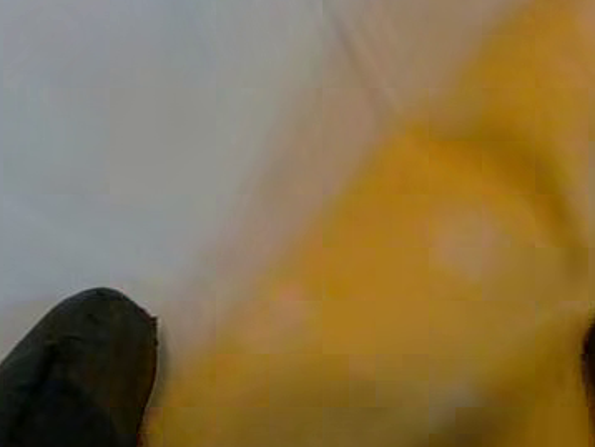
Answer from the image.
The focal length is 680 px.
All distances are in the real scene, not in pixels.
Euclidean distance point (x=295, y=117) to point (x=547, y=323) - 6 cm.
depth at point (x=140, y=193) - 11 cm.
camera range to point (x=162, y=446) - 9 cm.
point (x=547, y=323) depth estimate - 9 cm.
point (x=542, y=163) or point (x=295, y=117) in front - Point (x=542, y=163).
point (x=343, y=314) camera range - 9 cm.
